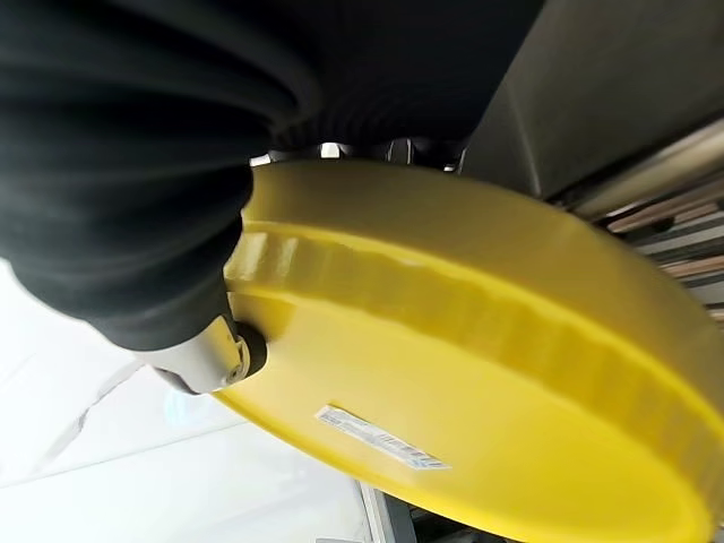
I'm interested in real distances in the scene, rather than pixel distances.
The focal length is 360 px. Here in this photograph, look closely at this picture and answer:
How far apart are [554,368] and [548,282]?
0.019 metres

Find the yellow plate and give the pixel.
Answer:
(475, 372)

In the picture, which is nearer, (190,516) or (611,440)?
(611,440)

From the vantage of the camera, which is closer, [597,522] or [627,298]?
[627,298]

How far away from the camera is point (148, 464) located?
42.8 centimetres

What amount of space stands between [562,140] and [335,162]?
9.6 cm

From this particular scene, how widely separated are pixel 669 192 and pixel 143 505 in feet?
1.786

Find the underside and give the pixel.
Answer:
(225, 352)

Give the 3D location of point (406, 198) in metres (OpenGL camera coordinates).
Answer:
(0.015, 0.022, -0.087)

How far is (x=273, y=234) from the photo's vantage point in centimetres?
9.1

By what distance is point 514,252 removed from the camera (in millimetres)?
83

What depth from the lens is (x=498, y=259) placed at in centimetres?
8.2

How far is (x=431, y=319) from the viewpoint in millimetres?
77

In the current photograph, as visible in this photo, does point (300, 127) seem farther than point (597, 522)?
No

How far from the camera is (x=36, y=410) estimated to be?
1.341 ft

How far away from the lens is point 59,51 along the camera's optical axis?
3.5cm

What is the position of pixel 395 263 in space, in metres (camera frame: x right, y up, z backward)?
(0.011, 0.006, -0.080)

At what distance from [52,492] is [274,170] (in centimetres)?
51.5

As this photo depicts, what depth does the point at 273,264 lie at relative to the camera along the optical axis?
0.289 ft
